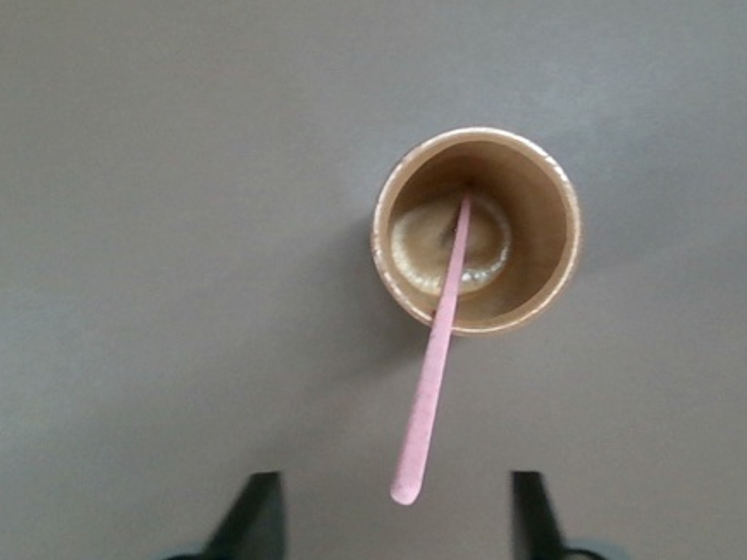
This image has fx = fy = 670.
1. If the photo were mistakenly rotated 180 degrees and then flipped left-to-right, which side of centre would the orange-brown cup at (525, 221) be on, left or right?
Options: left | right
right
2. If y grows downward from the top of the photo, does the orange-brown cup at (525, 221) have a bigger y than the pale-pink chopstick at (419, 436)?
Options: yes | no
no
